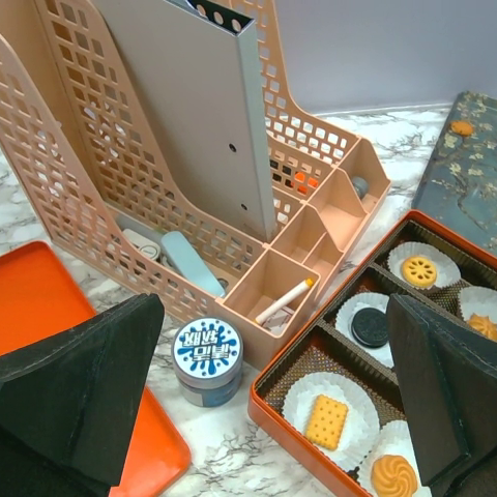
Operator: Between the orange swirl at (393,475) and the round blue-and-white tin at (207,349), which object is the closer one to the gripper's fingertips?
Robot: The round blue-and-white tin
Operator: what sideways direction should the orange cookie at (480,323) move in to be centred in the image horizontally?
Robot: Left
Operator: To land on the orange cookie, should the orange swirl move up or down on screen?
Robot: Up
